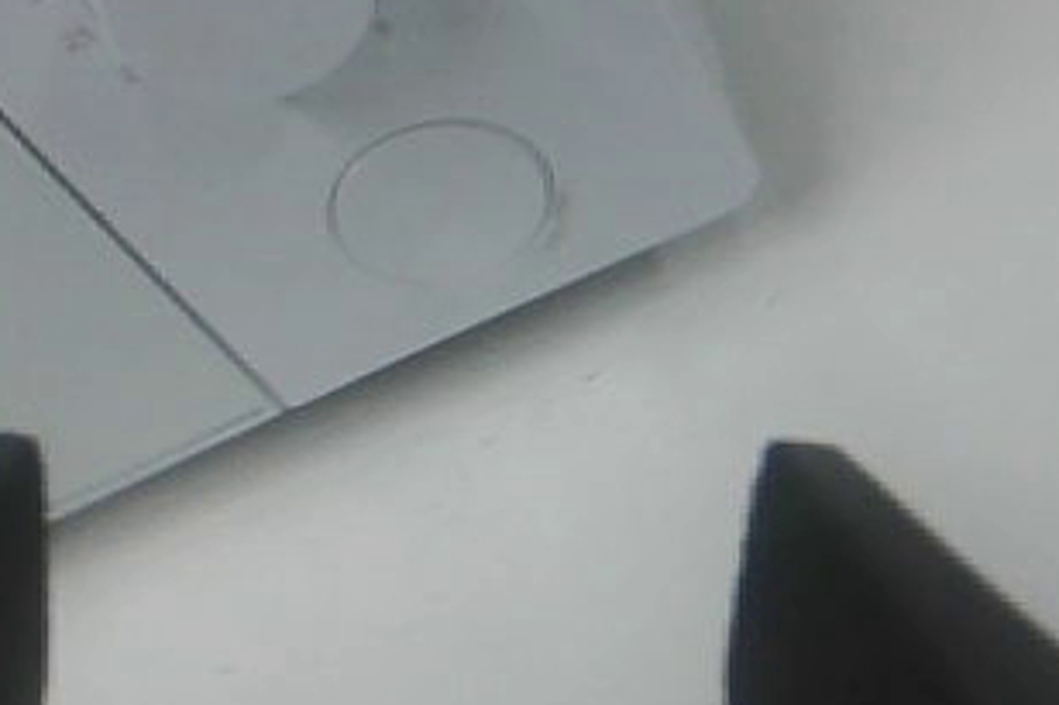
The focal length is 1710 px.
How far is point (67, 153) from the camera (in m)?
0.250
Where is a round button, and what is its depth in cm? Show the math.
Pixel: (438, 204)
Edges: (331, 202), (551, 202)
Size in pixels = 551 - 331 = 220 px
Actual size: about 3.5 cm
Depth = focal length * actual size / size in pixels = 1710 * 3.5 / 220 = 27.2 cm
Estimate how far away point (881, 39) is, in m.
0.306
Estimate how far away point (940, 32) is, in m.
0.299
